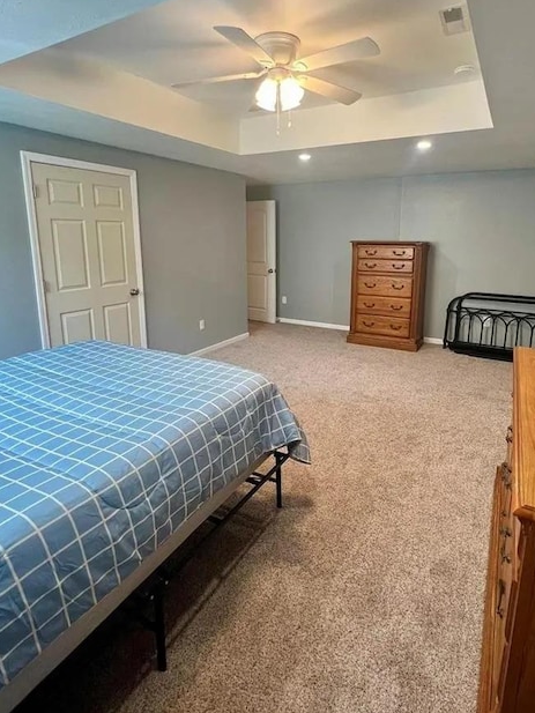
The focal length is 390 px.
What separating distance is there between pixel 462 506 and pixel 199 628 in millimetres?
1460

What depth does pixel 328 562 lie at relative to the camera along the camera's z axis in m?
1.90

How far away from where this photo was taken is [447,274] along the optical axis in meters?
4.88

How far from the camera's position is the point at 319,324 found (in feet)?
20.0

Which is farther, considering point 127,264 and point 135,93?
point 127,264

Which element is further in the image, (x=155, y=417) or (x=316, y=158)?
(x=316, y=158)

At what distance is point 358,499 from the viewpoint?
7.53 ft

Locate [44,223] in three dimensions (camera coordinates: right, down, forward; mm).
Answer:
(-1772, -1084, 3138)

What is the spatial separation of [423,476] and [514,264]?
3377 mm

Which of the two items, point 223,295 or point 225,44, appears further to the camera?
point 223,295

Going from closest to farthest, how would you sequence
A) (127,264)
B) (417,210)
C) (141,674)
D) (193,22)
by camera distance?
1. (141,674)
2. (193,22)
3. (127,264)
4. (417,210)

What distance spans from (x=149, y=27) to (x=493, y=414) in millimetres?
3584

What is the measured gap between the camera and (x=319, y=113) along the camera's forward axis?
10.9 feet

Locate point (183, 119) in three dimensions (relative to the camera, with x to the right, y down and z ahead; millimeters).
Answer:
(-711, -2020, 3144)

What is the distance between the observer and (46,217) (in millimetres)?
3147

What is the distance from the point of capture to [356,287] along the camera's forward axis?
504 centimetres

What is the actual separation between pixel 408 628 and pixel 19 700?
126 cm

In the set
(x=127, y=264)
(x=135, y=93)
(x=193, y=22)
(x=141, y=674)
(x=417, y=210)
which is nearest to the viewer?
(x=141, y=674)

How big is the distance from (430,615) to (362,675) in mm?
378

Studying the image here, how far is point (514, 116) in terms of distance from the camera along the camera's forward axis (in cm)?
236

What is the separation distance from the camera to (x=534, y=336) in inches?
178

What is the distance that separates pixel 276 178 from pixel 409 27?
351cm

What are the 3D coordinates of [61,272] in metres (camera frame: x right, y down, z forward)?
(-1.72, -0.74, 3.35)
